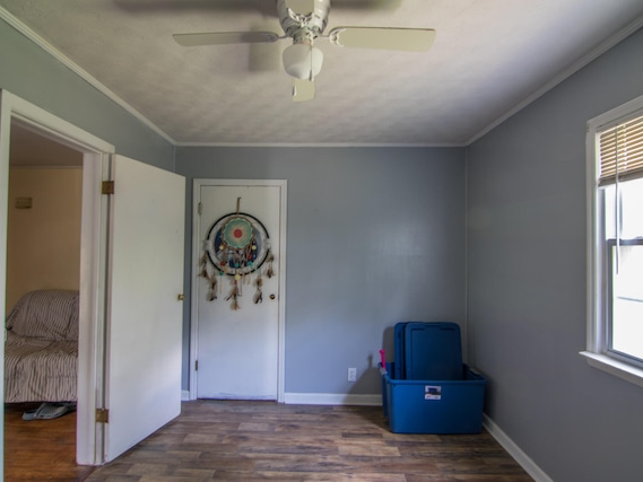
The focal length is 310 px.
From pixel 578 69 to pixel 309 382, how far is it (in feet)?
9.30

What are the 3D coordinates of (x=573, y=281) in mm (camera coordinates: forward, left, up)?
(1683, -1314, -213)

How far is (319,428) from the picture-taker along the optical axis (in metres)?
2.41

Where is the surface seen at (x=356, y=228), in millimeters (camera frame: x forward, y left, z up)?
(2865, -314, 113)

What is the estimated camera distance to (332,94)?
1.95m

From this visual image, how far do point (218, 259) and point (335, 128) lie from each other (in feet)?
5.03

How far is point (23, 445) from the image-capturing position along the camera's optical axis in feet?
6.82

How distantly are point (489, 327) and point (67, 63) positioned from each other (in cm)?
320

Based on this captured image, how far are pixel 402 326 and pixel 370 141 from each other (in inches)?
64.9

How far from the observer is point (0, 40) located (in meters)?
1.26

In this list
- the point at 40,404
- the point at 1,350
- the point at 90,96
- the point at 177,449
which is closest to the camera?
the point at 1,350

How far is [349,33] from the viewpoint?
1.12 meters

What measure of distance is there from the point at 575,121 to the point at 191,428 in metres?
3.18

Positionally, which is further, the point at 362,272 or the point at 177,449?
the point at 362,272

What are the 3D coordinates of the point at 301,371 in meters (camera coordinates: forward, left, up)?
(2.83, 0.19, -1.19)

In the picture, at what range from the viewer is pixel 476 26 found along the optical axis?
135cm

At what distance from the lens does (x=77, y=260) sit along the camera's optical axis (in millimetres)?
3409

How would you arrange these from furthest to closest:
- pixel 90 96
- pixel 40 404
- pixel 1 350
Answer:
1. pixel 40 404
2. pixel 90 96
3. pixel 1 350

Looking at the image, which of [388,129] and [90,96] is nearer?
[90,96]

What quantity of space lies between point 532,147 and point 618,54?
2.02 ft

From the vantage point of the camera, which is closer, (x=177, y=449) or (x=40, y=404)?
(x=177, y=449)

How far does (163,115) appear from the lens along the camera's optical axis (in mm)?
2275

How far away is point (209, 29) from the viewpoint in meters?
1.38
